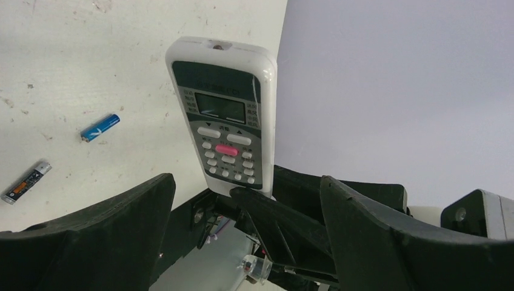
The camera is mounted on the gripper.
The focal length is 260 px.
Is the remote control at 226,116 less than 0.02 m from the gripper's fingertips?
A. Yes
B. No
B
